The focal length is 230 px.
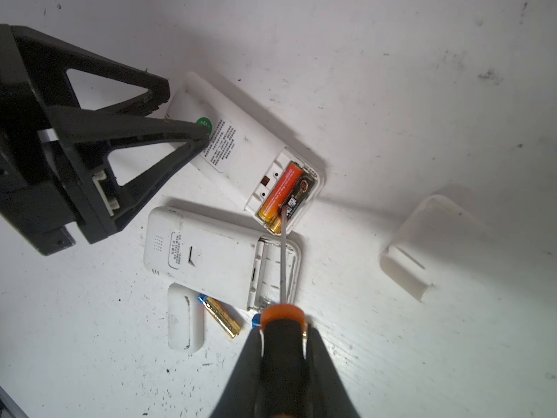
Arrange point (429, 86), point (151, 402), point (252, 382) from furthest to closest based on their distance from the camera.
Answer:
point (151, 402)
point (429, 86)
point (252, 382)

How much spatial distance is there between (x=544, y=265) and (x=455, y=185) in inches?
2.32

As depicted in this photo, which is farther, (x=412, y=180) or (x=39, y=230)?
(x=412, y=180)

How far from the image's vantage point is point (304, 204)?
0.519 ft

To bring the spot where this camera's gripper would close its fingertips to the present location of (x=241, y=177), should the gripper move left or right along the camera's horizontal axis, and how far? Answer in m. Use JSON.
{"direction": "left", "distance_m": 0.027}

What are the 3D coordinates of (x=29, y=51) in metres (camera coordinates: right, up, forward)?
(-0.137, 0.082, 0.132)

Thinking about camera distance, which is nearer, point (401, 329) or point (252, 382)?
point (252, 382)

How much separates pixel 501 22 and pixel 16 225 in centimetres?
26.2

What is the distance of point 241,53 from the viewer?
179 millimetres

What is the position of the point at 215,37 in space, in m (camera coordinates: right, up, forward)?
(-0.050, 0.127, 0.186)

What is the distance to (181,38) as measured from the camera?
0.647 feet

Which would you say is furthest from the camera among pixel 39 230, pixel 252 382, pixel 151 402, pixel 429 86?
pixel 151 402

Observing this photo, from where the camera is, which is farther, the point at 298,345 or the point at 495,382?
the point at 495,382

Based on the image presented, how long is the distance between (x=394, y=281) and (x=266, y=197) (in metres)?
0.099

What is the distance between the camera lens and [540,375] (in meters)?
0.126

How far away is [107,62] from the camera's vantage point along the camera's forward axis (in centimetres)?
15.5

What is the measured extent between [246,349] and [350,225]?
0.350ft

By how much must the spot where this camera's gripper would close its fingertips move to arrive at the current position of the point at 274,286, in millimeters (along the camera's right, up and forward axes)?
(-5, -4, 80)

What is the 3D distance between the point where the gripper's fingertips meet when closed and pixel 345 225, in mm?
86

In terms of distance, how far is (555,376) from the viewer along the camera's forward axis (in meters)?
0.124

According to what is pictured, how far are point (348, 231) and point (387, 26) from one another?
0.409ft

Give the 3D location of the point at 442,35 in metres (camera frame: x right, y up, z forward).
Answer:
(0.097, 0.096, 0.134)

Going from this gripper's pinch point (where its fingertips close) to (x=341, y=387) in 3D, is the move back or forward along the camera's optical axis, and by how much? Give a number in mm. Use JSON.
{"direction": "back", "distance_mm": 39}

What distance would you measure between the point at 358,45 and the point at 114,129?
14.9 cm

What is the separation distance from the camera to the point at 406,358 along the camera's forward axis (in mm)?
150

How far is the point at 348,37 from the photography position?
0.497ft

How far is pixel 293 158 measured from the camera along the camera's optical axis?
155 mm
